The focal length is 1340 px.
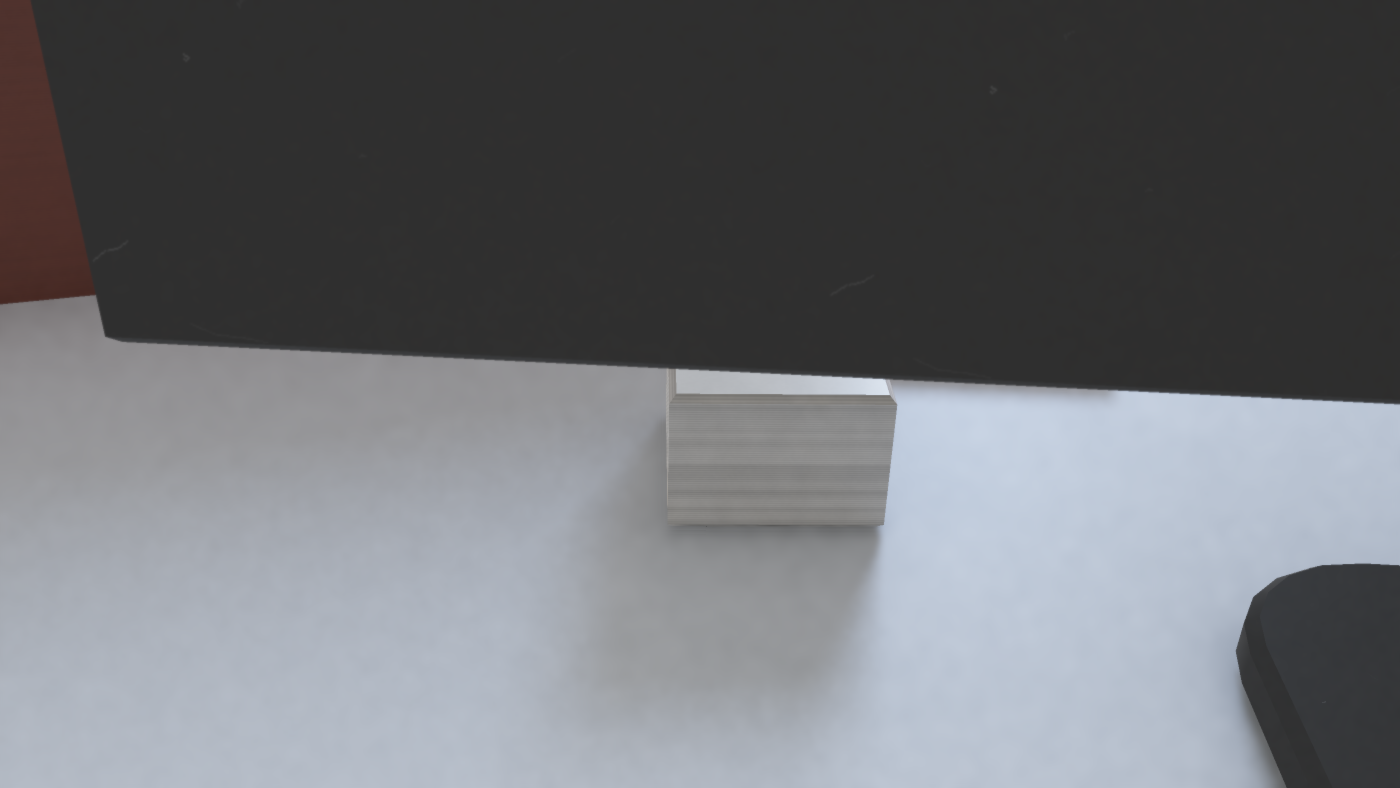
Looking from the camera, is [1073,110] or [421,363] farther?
[421,363]

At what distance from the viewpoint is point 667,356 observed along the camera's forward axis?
0.12m

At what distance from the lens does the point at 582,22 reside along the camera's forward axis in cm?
10.6

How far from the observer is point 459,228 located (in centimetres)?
11.5

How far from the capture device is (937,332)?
0.12 meters

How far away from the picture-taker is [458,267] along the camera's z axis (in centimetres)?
11.7

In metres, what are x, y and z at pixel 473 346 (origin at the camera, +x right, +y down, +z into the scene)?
(-0.020, -0.004, 0.121)

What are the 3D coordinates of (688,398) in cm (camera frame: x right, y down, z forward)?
(-0.2, 0.1, 23.8)

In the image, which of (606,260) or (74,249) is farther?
(74,249)

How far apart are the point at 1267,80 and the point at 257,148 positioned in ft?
0.27

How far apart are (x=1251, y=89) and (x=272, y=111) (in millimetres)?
79

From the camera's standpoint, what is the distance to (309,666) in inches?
8.54

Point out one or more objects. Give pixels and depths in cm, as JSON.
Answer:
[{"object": "block", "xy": [777, 449], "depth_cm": 24.3}]

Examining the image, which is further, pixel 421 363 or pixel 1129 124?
pixel 421 363

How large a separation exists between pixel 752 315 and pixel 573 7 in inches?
1.19

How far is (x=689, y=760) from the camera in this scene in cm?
20.1

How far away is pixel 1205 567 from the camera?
0.806 ft

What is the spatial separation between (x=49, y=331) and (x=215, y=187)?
0.753ft
